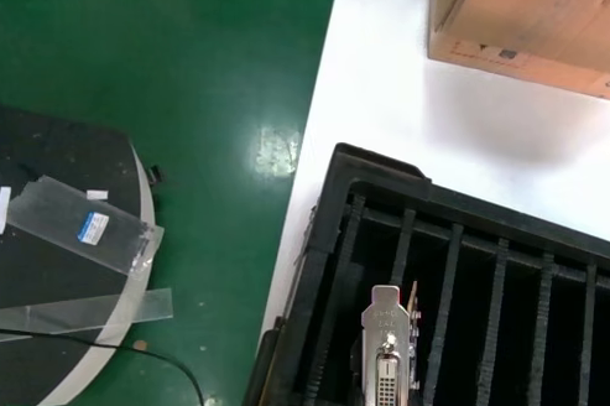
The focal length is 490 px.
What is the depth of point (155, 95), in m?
1.238
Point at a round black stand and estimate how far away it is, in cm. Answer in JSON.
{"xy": [46, 284], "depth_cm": 82.7}
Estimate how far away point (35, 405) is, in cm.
77.9
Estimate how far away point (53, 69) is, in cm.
120.3
